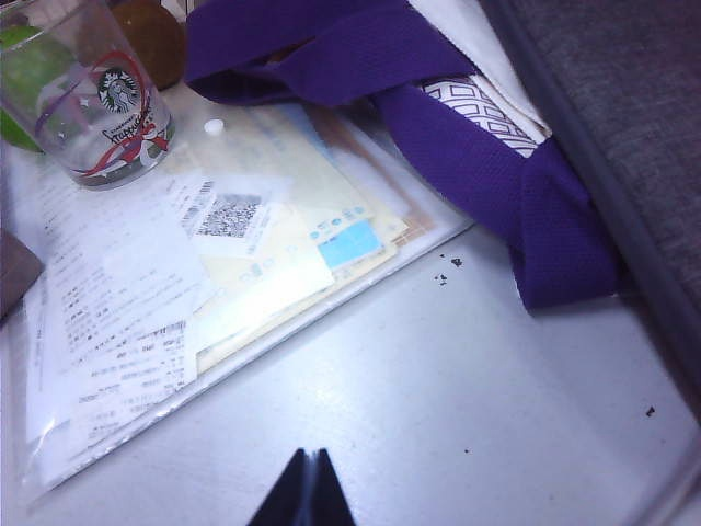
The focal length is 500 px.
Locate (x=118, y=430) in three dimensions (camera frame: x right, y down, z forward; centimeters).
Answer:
(-9.7, 6.9, 20.4)

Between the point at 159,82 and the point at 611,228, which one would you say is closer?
the point at 611,228

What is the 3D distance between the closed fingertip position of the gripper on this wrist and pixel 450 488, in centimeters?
9.0

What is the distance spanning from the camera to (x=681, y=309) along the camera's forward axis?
5.50 inches

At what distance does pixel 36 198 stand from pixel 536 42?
1.004 ft

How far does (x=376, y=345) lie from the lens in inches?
8.10

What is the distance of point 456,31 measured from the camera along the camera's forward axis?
232 millimetres

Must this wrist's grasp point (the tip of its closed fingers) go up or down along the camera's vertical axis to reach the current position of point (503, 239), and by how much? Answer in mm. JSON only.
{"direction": "up", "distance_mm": 46}

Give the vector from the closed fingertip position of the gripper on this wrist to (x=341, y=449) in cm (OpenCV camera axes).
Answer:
(0.3, 3.2, 8.7)

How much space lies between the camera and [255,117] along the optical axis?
12.30 inches

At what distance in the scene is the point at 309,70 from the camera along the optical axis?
246 millimetres

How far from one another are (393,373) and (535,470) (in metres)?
0.060

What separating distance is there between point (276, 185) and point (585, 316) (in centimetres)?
16.6

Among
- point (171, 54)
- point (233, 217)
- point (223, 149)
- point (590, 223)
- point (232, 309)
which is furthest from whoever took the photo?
point (171, 54)

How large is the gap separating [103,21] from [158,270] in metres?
0.132

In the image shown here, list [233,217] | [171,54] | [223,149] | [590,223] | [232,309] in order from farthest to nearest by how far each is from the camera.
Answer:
[171,54]
[223,149]
[233,217]
[232,309]
[590,223]

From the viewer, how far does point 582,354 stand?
0.608ft

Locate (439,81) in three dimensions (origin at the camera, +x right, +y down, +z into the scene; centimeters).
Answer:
(3.7, -7.9, 22.1)

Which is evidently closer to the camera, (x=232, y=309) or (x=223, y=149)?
(x=232, y=309)

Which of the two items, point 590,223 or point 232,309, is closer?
point 590,223

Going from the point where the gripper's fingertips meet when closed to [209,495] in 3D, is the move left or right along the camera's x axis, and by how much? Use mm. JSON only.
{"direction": "left", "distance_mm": 45}

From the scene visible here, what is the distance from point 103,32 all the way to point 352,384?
219 millimetres

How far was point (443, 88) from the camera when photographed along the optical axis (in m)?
0.219

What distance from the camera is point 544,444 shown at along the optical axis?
0.555ft

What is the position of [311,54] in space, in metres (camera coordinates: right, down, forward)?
(-0.022, -0.100, 0.241)

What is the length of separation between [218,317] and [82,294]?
0.082 metres

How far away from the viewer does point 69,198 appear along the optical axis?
30.9 cm
